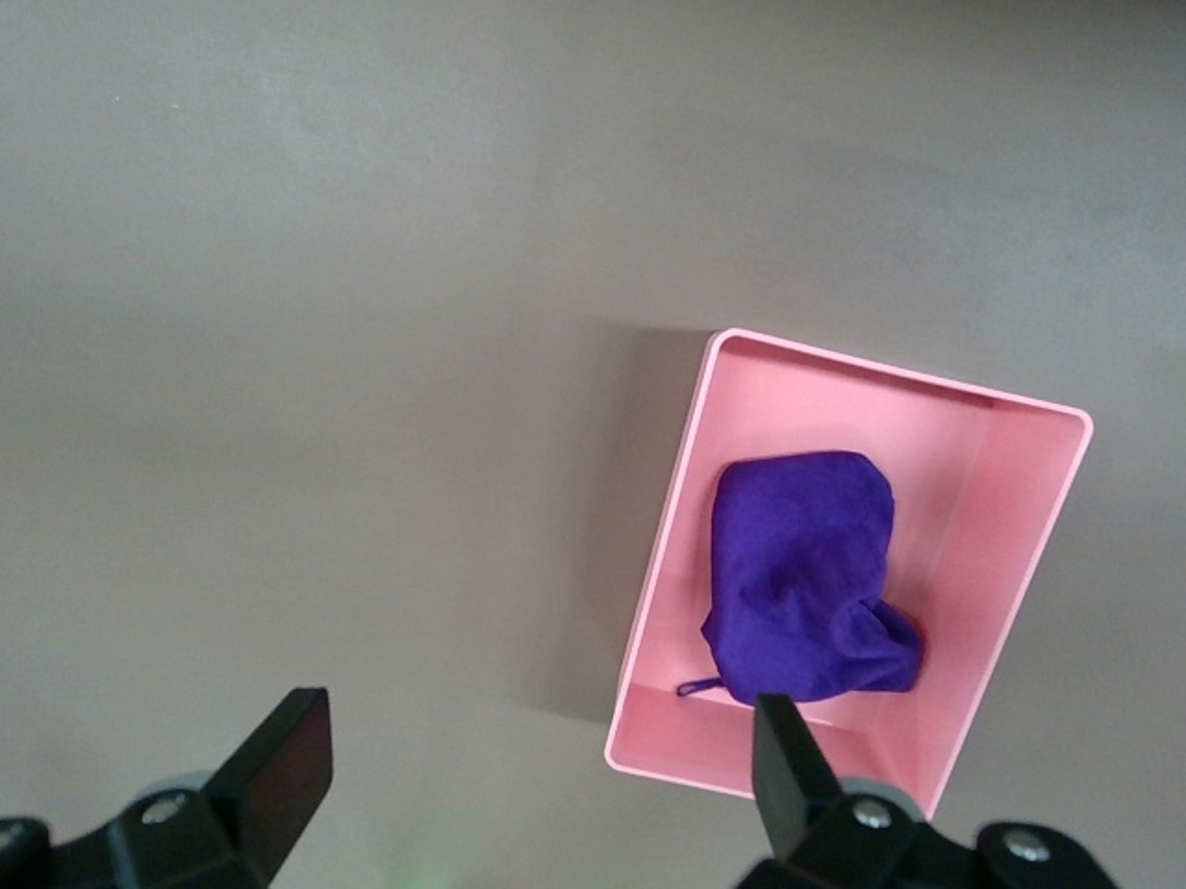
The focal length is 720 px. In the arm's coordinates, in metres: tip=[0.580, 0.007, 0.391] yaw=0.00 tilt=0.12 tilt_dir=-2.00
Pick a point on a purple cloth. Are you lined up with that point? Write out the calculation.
Purple cloth: at (801, 625)
Where the gripper would land: (603, 411)
Error right in the image ≈ 0.153 m
Error up in the image ≈ -0.165 m
Image right, in the arm's axes = (cos(yaw), sin(yaw)) = (cos(0.00), sin(0.00)) = (1.000, 0.000)
Image up, in the arm's axes = (-sin(yaw), cos(yaw)) = (0.000, 1.000)
Move = error right · image right + error up · image up = 0.153 · (1.000, 0.000) + (-0.165) · (0.000, 1.000) = (0.153, -0.165) m
New position = tip + move = (0.580, 0.007) + (0.153, -0.165) = (0.733, -0.158) m
Length of the move = √(0.153² + (-0.165)²) = 0.225 m
Lined up (within 0.02 m)? 0.225 ≥ 0.02, so no
